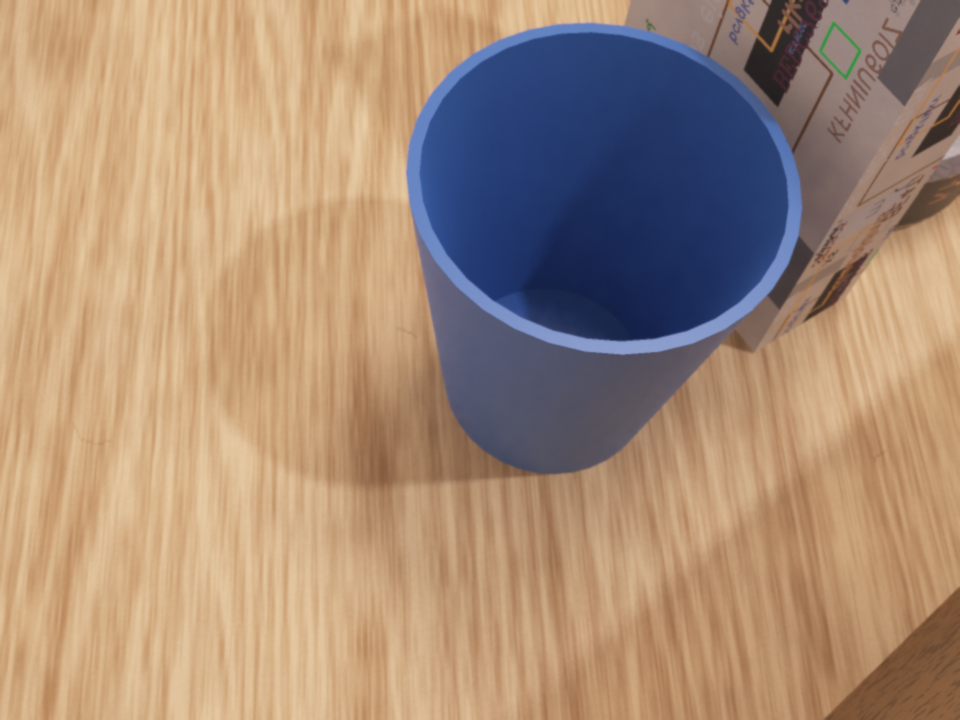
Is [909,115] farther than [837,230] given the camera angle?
No

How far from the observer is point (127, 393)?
0.35m

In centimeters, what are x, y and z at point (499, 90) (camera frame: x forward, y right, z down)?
(29.8, 0.5, -6.6)

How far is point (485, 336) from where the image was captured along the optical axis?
0.27 metres

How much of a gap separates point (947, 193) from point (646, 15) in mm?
121

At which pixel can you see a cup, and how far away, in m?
[591, 232], 0.351 m

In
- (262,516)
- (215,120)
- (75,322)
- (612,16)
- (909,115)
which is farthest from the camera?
(612,16)

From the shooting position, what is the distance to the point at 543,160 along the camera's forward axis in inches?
12.87

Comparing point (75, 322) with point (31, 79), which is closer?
point (75, 322)

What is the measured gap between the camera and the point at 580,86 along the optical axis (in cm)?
30.6

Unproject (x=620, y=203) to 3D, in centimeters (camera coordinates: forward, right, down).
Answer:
(33.8, 3.9, -4.4)

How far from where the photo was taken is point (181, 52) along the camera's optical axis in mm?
411

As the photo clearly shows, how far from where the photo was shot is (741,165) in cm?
29.6

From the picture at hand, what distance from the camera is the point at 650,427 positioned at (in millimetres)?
362

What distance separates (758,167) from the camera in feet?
0.95

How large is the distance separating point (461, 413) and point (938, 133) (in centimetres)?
14.5

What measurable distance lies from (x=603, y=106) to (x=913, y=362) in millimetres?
140

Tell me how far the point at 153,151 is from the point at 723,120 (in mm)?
191
